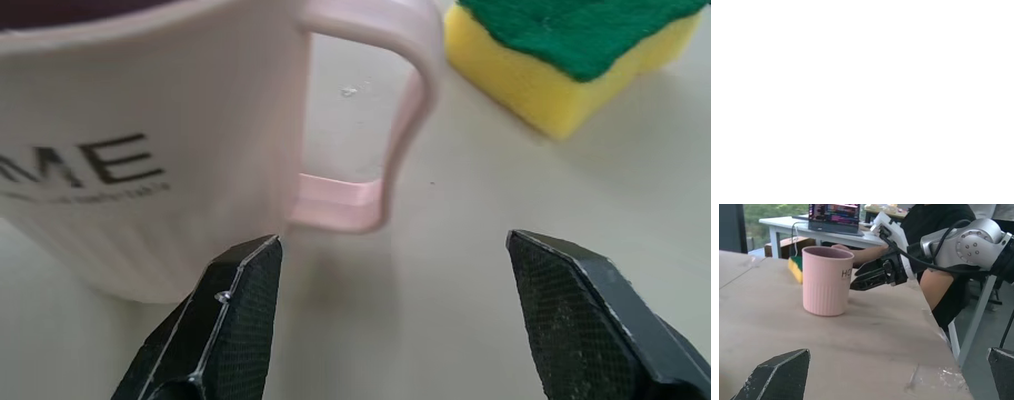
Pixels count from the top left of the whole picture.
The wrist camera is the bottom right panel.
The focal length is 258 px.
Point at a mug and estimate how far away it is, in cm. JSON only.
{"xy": [827, 279], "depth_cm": 36.4}
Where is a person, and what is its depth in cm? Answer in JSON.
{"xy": [934, 224], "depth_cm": 87.1}
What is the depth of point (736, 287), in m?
0.44
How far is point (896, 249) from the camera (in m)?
0.40
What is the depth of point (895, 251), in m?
0.41
